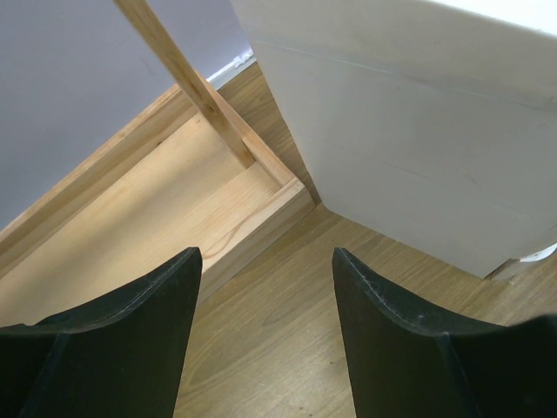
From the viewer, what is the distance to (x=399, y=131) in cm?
17.1

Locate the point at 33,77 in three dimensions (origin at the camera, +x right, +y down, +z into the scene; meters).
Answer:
(-0.269, -0.147, 0.366)

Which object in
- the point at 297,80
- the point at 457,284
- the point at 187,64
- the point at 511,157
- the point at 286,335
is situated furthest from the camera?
the point at 286,335

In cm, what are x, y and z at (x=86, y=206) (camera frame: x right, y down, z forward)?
(-26.8, -0.9, 46.7)

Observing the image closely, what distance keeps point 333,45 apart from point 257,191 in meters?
0.265

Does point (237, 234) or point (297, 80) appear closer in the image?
point (297, 80)

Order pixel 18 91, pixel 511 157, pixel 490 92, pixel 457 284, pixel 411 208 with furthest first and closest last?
pixel 18 91, pixel 457 284, pixel 411 208, pixel 511 157, pixel 490 92

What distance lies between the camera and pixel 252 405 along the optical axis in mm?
322

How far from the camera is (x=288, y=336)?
33.5 centimetres

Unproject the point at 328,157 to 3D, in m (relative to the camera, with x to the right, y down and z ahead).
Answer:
(0.034, -0.040, 0.246)

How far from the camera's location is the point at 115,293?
9.4cm

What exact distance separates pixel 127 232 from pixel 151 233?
3.8 cm

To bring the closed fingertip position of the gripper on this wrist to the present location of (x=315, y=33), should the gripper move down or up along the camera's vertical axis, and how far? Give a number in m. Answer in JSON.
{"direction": "up", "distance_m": 0.094}

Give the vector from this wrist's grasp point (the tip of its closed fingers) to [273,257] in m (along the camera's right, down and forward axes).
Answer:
(-0.001, 0.029, 0.220)

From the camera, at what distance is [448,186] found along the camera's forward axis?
193 millimetres

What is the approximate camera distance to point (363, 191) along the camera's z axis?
0.884 feet

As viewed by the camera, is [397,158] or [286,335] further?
[286,335]

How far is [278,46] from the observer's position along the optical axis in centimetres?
16.2

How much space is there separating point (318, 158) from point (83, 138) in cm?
35.0

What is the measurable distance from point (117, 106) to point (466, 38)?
443 millimetres

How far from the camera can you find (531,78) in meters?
0.107

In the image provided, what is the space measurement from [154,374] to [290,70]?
149mm

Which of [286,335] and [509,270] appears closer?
[509,270]

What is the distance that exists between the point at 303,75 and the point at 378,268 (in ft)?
0.722

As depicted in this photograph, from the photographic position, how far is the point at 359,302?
0.337 feet

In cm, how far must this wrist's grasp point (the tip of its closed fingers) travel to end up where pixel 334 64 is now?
9.1

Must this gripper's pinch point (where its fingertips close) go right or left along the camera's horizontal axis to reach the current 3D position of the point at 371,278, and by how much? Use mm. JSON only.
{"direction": "right", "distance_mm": 34}
